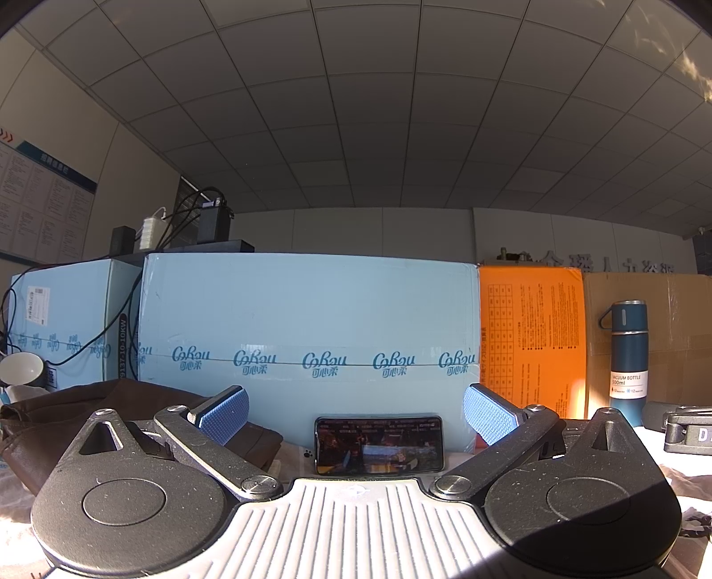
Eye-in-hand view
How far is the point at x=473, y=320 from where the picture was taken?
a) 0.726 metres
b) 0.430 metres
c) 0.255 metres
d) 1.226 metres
b)
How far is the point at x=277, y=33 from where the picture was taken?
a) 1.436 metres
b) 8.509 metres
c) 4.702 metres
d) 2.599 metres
a)
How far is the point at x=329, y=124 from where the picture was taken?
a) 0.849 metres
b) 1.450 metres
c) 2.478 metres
c)
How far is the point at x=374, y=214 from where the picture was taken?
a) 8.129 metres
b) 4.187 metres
b)
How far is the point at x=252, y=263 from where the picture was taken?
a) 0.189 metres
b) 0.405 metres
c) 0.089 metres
b)
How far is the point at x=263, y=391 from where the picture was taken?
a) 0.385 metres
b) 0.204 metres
a)
